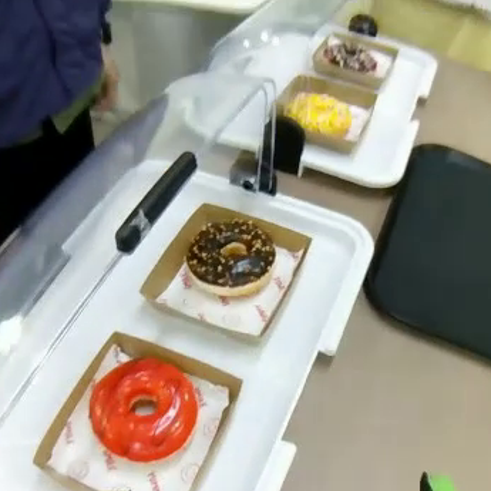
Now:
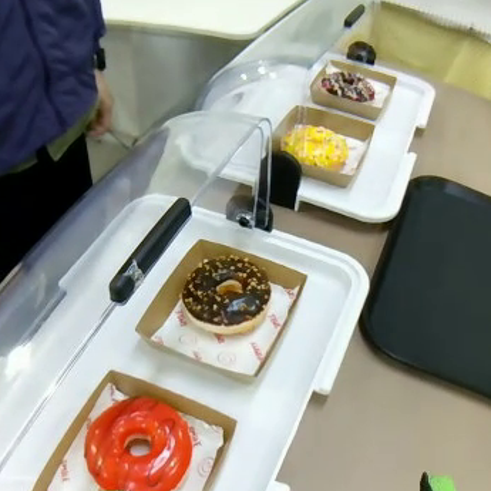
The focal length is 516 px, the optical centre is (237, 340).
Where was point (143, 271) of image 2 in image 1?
[149, 220]
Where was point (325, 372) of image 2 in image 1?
[330, 333]
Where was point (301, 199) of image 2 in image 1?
[304, 165]
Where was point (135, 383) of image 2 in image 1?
[140, 344]
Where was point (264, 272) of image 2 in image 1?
[268, 234]
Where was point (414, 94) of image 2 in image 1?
[416, 66]
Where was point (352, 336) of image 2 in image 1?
[356, 298]
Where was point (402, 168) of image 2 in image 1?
[405, 136]
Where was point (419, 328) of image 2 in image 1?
[423, 291]
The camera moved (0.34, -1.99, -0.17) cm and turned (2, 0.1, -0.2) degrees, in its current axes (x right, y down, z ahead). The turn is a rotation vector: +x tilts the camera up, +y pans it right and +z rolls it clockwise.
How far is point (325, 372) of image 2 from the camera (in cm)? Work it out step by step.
Match in image 1: (330, 333)
Lens distortion: small
Without the rotation = (330, 333) rotated by (-2, -0.1, 0.2) degrees = (329, 351)
Disparity in y = 351 − 372 = -21 px
Pixels from centre = 351 − 340 = 11 px
Depth = (focal length × move down − pixels from centre × move ahead) ÷ disparity = (516 × (-1.99) − 11 × (-0.17)) ÷ (-21) = (-1026.84 − (-1.87)) ÷ (-21) = -1024.97 ÷ (-21) = 48.8 cm
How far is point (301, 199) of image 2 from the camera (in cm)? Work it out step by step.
Match in image 1: (304, 165)
Lens distortion: too large to triangulate
Depth by eye ≈ 66.6 cm
